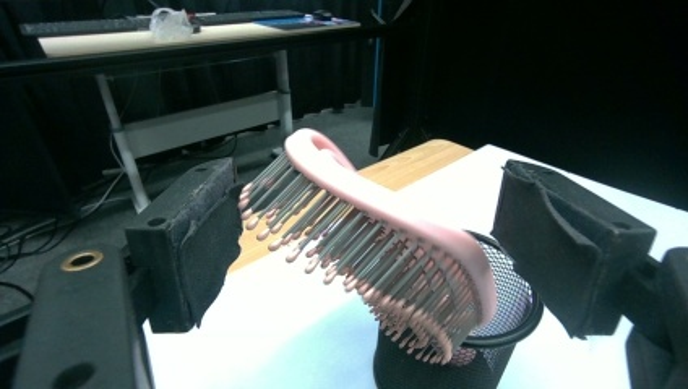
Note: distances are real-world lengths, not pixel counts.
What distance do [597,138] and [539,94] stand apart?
0.217 m

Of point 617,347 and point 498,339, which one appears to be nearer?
point 498,339

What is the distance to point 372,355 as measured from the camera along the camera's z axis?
266mm

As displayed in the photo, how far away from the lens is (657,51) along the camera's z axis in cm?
84.4

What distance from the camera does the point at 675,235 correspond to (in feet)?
1.270

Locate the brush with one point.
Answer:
(382, 243)

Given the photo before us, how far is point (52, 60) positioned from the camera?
2.486 ft

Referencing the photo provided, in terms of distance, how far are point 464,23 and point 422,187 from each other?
101.6cm

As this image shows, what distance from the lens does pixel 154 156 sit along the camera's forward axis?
6.263 feet

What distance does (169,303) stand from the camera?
0.077 meters

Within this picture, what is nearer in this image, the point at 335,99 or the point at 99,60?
the point at 99,60

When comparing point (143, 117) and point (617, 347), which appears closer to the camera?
point (617, 347)

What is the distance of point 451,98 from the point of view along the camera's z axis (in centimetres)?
139.4

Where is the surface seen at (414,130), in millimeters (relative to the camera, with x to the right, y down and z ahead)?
(301, -274, 1502)

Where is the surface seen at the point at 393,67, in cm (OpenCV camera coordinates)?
(19.9, -51.2, 141.0)

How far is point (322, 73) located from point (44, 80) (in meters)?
1.773

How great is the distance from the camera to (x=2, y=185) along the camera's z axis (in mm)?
1244
